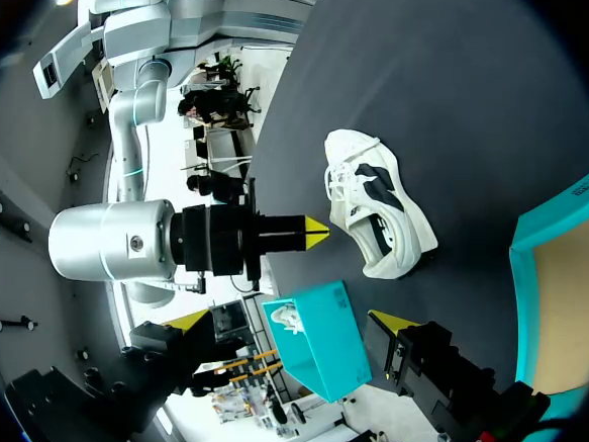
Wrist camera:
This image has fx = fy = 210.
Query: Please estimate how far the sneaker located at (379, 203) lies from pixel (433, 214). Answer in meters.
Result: roughly 0.095 m
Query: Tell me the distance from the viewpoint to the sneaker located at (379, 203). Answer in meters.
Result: 0.279 m or so.
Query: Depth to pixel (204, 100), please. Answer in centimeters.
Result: I'd estimate 263.1 cm.
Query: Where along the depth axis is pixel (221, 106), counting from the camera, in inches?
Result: 112.0 in, roughly.
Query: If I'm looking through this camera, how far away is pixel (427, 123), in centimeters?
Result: The depth is 24.9 cm.
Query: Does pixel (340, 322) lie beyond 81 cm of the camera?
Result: No.
